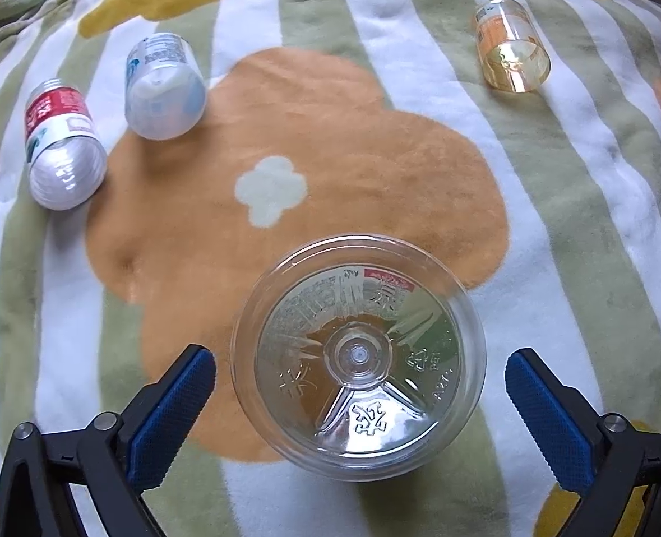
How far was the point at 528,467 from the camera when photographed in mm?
142

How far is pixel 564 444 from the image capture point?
0.066 m

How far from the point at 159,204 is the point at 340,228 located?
125mm

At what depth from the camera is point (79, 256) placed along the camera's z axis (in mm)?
200

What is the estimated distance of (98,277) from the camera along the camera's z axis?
0.194 m

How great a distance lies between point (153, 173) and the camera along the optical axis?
222mm

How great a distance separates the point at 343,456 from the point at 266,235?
0.131m

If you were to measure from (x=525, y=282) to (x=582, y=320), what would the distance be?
47 millimetres

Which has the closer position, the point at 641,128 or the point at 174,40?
the point at 174,40

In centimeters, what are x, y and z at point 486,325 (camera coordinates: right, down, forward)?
(8.5, 3.2, 17.5)

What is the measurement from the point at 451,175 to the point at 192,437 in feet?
0.728

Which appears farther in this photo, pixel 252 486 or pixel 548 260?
pixel 548 260

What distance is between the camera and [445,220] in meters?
0.198

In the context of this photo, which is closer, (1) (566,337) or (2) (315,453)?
(2) (315,453)

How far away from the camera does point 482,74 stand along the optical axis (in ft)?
0.812

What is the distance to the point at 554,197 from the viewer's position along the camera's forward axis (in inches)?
7.94

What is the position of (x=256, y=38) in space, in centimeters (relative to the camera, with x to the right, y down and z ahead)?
(-7.7, -22.2, 27.9)

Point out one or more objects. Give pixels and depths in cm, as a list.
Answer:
- flowered blanket (530, 177): 20.9 cm
